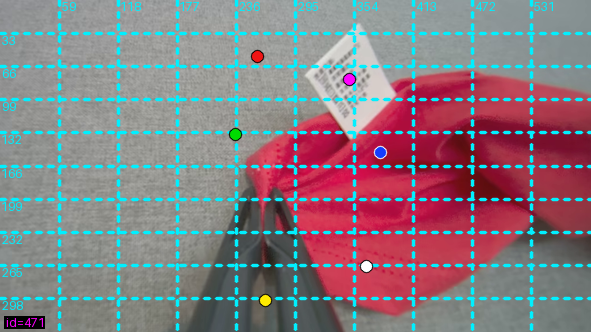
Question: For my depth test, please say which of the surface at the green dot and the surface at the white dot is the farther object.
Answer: surface at the green dot

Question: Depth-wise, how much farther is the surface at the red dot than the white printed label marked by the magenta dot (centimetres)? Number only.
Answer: 4.7

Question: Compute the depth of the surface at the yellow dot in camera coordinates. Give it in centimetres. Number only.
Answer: 9.0

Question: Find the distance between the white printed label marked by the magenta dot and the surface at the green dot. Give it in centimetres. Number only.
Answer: 5.1

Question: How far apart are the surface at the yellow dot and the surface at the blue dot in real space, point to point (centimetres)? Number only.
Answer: 7.2

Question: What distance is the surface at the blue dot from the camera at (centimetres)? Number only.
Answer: 11.8

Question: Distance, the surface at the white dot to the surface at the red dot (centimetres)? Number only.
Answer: 11.6

